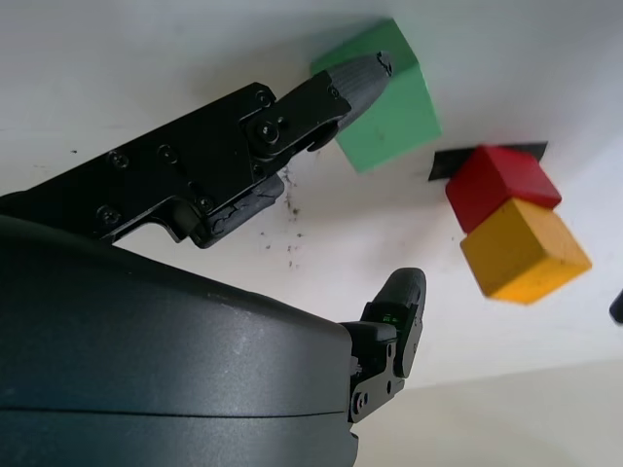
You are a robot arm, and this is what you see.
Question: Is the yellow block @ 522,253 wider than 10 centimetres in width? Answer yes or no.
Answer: no

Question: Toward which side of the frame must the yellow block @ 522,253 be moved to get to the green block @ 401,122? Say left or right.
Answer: left

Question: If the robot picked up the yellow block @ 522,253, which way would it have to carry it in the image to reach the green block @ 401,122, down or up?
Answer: up

